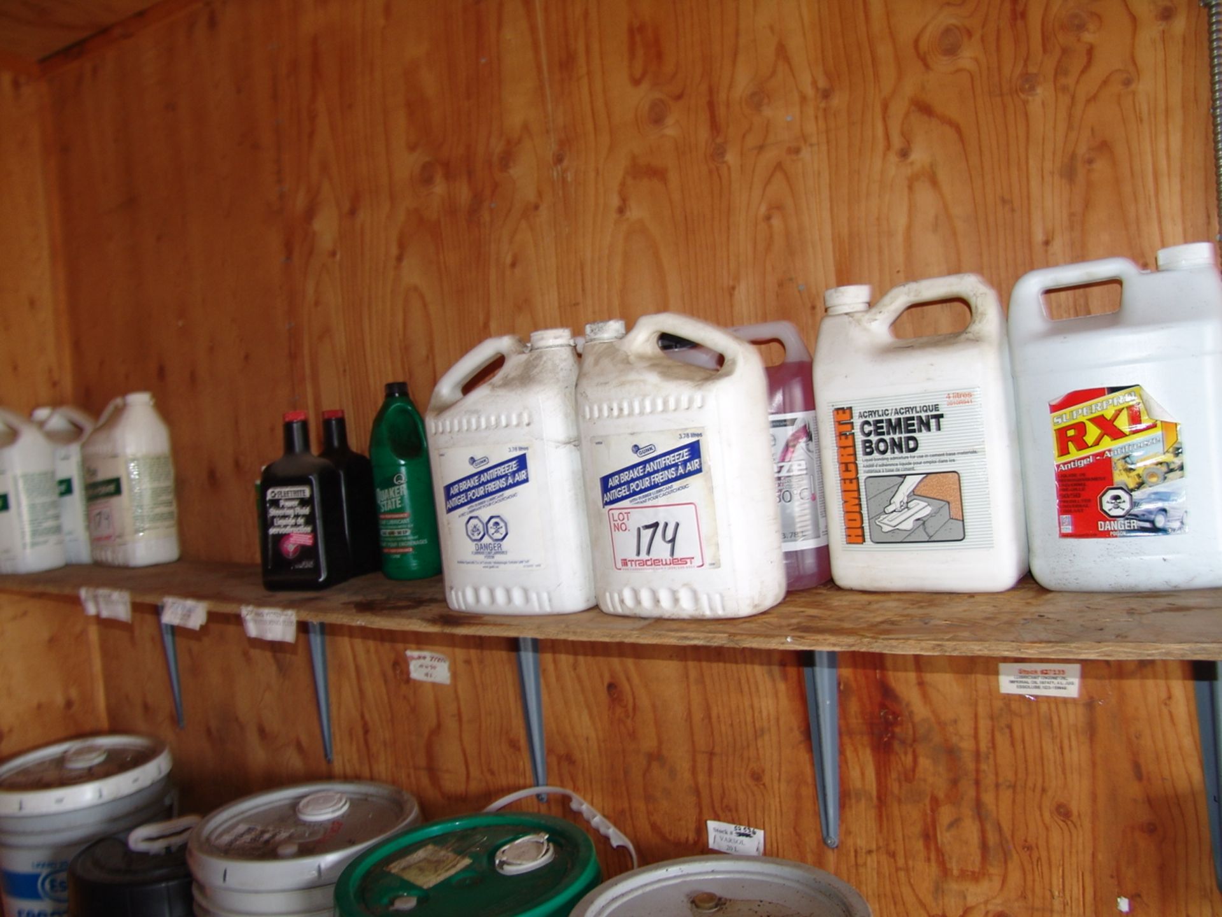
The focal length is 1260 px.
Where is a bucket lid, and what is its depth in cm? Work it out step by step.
Position in the image: (294, 835)
Opposite edges: (189, 862), (414, 803)
Apparent span = sqrt((414 - 189)^2 + (862 - 803)^2) = 233 px
Real span ≈ 28.9 cm
Depth = focal length * real span / apparent span = 1260 * 28.9 / 233 = 156.3 cm
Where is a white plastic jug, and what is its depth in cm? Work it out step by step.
Position in the image: (918, 443)
Opposite edges: (898, 286), (937, 590)
Apparent span = sqrt((937 - 898)^2 + (590 - 286)^2) = 306 px
Real span ≈ 29.1 cm
Depth = focal length * real span / apparent span = 1260 * 29.1 / 306 = 119.8 cm
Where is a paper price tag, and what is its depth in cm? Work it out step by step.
Position in the image: (1040, 679)
Opposite edges: (997, 677), (1081, 680)
Apparent span = sqrt((1081 - 997)^2 + (680 - 677)^2) = 84 px
Real span ≈ 8.5 cm
Depth = focal length * real span / apparent span = 1260 * 8.5 / 84 = 127.5 cm
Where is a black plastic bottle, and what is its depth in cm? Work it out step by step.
Position in the image: (302, 516)
Opposite edges: (296, 411), (307, 588)
Apparent span = sqrt((307 - 296)^2 + (588 - 411)^2) = 177 px
Real span ≈ 21.6 cm
Depth = focal length * real span / apparent span = 1260 * 21.6 / 177 = 153.8 cm
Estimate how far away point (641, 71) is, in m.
1.475
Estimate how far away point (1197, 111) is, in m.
1.209
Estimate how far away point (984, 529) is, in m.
1.186
